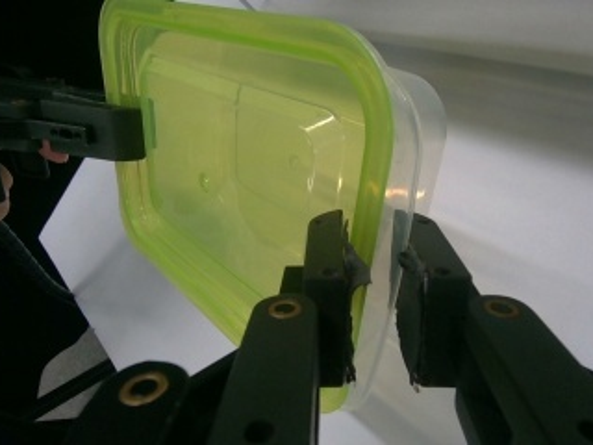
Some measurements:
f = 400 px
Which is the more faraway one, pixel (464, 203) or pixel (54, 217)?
Pixel (54, 217).
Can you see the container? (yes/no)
Yes.
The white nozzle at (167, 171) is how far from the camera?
Not in view.
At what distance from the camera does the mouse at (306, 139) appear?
Not in the image.
